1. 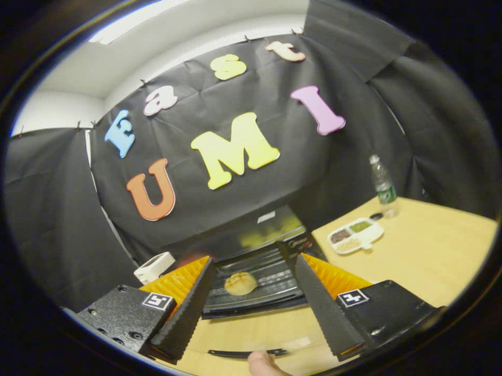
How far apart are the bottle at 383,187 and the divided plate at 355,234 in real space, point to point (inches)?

~7.2 inches.

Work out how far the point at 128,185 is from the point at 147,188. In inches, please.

~5.3 inches.

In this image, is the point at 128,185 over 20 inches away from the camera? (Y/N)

Y.

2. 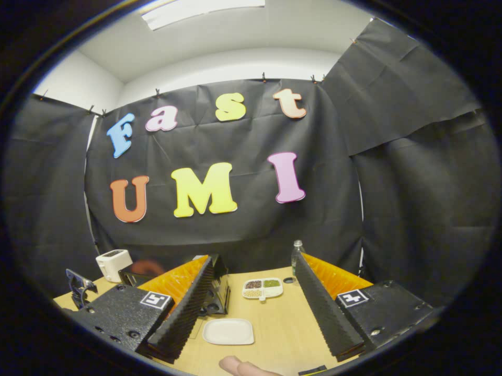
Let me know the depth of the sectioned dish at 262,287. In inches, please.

~21.7 inches.

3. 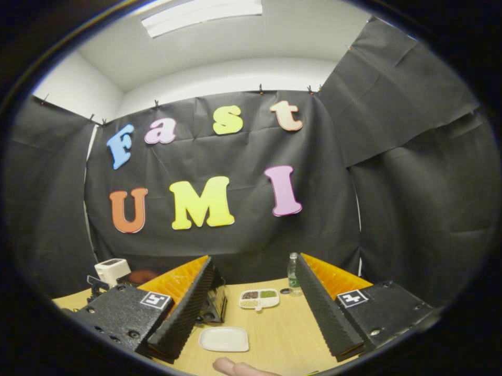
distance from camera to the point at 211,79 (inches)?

~47.9 inches.

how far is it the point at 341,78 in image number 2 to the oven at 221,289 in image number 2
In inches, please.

~54.9 inches.

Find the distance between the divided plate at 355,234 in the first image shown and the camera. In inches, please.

~16.5 inches.

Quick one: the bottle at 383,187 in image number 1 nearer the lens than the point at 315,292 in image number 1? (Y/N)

N.

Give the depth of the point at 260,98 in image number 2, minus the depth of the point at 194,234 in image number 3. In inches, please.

5.6 inches.

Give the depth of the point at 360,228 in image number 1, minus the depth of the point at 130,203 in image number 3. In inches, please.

-14.8 inches.

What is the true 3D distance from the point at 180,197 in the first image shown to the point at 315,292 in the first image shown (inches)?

~30.3 inches.

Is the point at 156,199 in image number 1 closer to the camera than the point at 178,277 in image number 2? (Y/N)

N.

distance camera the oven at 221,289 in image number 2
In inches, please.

~17.5 inches.

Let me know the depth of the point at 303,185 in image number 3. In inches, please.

~35.0 inches.

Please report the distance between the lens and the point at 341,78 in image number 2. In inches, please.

~28.9 inches.

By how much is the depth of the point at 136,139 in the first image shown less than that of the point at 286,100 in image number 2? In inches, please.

7.8 inches.

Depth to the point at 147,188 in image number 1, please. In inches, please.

~29.5 inches.

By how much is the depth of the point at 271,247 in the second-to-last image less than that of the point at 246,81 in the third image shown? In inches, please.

15.1 inches.

